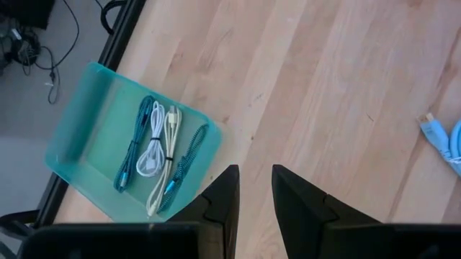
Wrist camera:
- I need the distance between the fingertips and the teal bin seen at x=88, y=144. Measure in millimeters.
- Around 436 millimetres to the teal bin.
